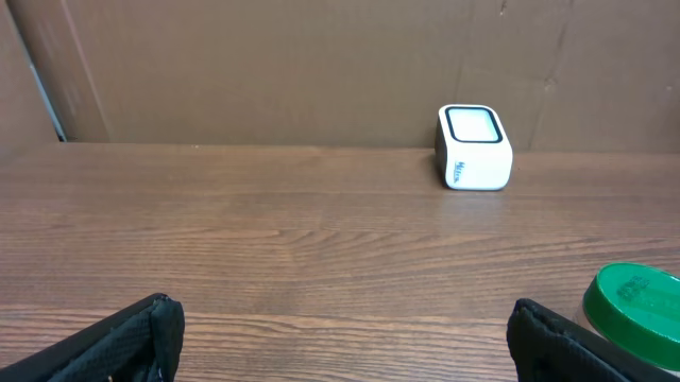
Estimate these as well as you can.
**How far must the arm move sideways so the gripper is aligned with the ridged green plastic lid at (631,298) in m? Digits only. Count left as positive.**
-0.18

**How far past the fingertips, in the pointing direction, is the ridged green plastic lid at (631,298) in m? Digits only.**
0.09

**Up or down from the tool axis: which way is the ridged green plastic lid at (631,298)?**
down

